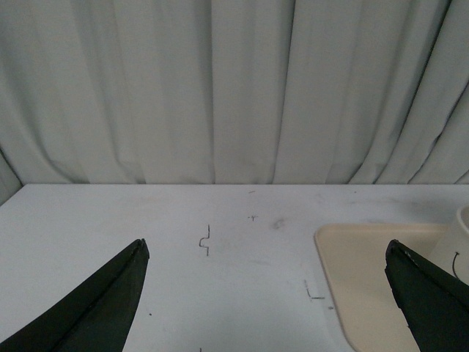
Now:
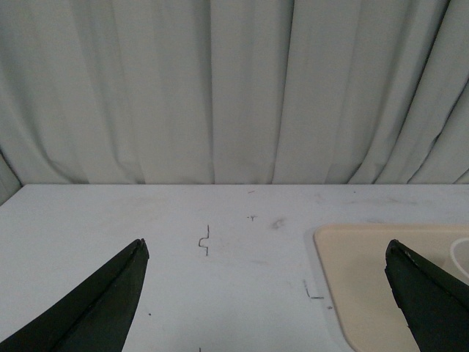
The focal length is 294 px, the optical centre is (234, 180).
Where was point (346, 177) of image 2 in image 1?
[347, 177]
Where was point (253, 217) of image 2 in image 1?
[253, 217]
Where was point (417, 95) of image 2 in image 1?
[418, 95]
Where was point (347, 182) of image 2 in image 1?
[348, 182]
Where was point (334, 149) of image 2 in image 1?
[335, 149]
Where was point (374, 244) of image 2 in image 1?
[374, 244]
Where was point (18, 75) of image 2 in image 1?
[19, 74]
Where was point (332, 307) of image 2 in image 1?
[333, 307]
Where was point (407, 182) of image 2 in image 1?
[408, 182]
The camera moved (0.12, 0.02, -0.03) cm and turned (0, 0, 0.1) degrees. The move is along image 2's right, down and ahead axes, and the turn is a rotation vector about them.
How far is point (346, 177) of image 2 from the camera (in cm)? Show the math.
Match in image 1: (347, 177)
Lens distortion: small
Corrected for the turn = (347, 177) rotated by (0, 0, -0.1) degrees = (347, 177)
Parallax in x = 347 − 346 = 1 px, too small to triangulate
Depth by eye ≈ 60.8 cm
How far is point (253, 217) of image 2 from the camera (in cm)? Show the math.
Match in image 1: (253, 217)
Lens distortion: small
Corrected for the turn = (253, 217) rotated by (0, 0, -0.1) degrees = (253, 217)
Parallax in x = 253 − 253 = 0 px, too small to triangulate
Depth by eye ≈ 52.4 cm
